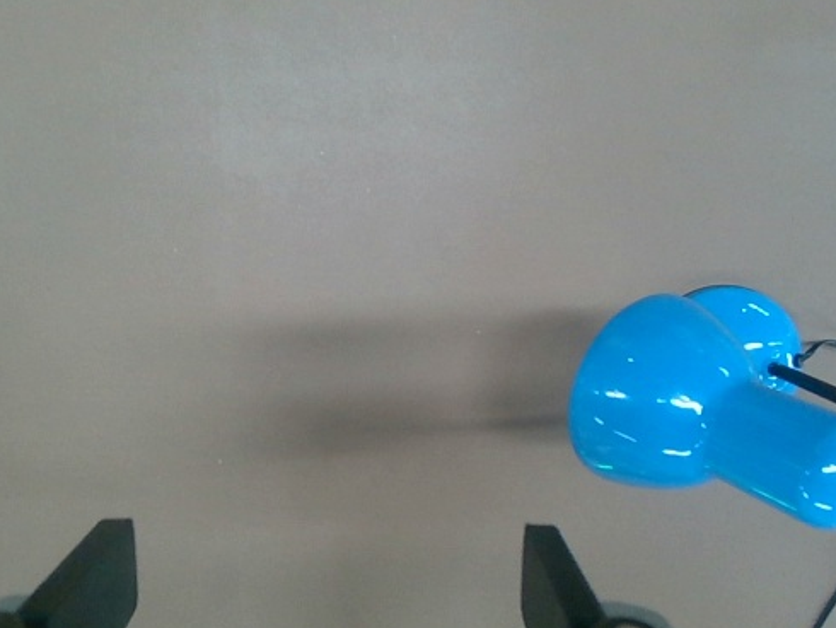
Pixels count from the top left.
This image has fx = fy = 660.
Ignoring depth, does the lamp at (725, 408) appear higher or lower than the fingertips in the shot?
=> Higher.
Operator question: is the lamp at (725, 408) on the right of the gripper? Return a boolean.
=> True
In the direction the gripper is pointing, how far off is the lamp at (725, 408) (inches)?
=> 6.4 inches.
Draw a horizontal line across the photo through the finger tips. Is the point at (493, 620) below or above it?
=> Below.
